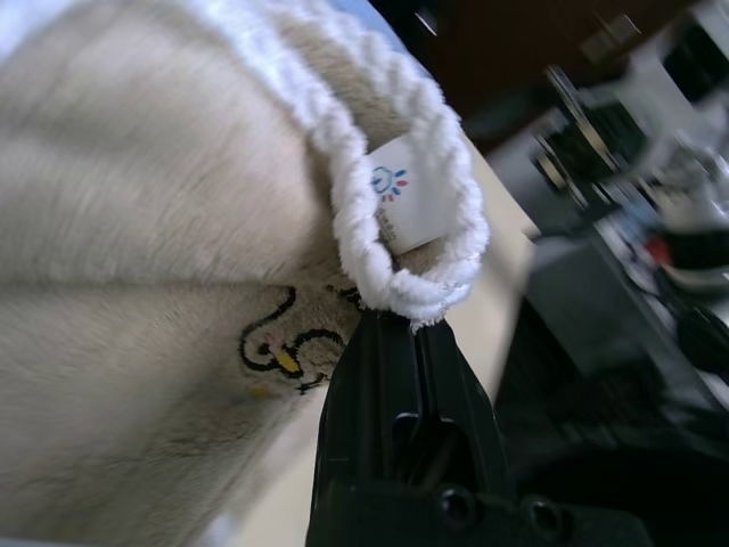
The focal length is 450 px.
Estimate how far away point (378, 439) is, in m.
0.109
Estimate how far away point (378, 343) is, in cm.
13.3
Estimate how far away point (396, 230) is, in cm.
18.4
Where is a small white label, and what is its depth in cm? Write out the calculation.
Location: (411, 217)
Edges: (382, 145), (424, 243)
Size in the image = sqrt((424 - 382)^2 + (243 - 145)^2) = 107 px
Real size: about 4.6 cm
Distance = focal length * real size / size in the image = 450 * 4.6 / 107 = 19.3 cm
